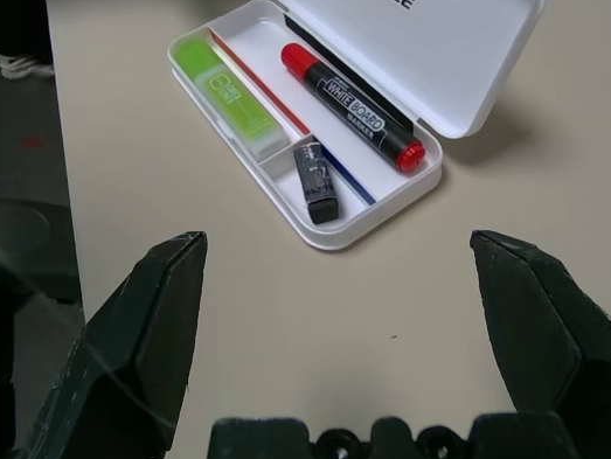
### Point to the black whiteboard marker.
<353, 108>

